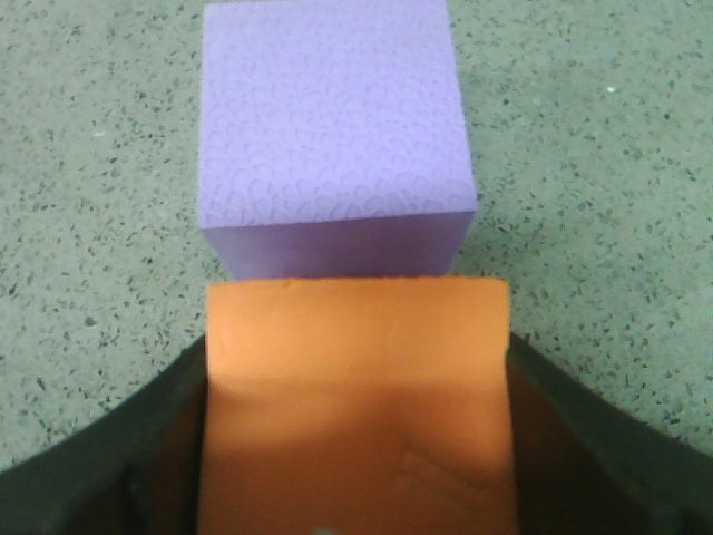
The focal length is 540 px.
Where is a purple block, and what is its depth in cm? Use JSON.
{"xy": [338, 172], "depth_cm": 11.9}
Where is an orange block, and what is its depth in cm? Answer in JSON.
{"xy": [358, 418], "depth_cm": 9.7}
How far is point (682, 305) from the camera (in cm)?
16.9
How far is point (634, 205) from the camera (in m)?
0.18
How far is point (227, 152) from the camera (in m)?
0.12
